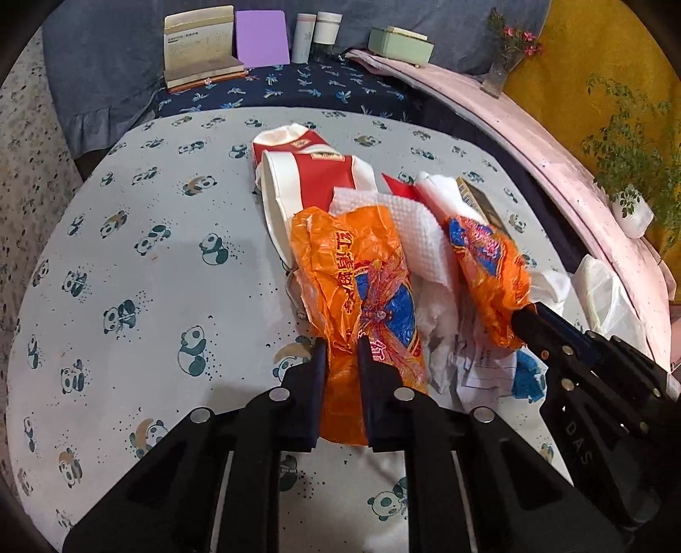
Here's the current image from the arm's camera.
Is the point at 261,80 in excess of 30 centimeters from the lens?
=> yep
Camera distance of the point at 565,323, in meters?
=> It's 0.108 meters away.
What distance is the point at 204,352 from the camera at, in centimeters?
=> That's 14.7 centimeters.
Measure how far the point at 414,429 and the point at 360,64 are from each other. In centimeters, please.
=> Around 102.2 centimeters, point to point.
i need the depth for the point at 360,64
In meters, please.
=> 0.704 meters from the camera.
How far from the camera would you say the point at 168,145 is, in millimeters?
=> The depth is 263 millimeters.
